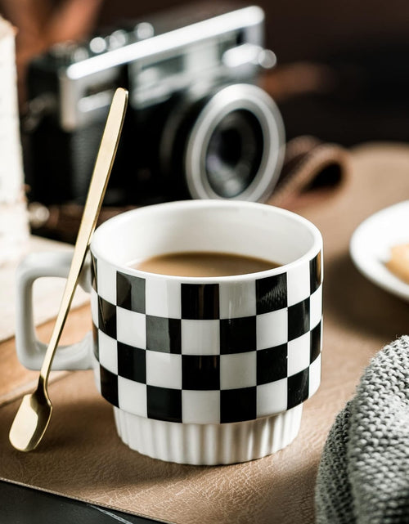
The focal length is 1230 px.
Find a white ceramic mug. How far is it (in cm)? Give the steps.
Position in the image: (195, 330)
Edge pixels: (19, 286), (318, 360)
Apparent size = √((318 − 19)² + (360 − 286)²) = 308 px
True size ≈ 10.2 cm
Distance from the camera = focal length × true size / apparent size = 1230 × 10.2 / 308 = 40.7 cm
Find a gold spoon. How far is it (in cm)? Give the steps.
Position in the image: (41, 401)
Edge pixels: (21, 450), (124, 90)
Apparent size = √((124 − 21)² + (450 − 90)²) = 374 px
True size ≈ 12.9 cm
Distance from the camera = focal length × true size / apparent size = 1230 × 12.9 / 374 = 42.4 cm
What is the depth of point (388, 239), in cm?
57.3
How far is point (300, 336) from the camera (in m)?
0.410
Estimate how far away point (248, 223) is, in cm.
45.4
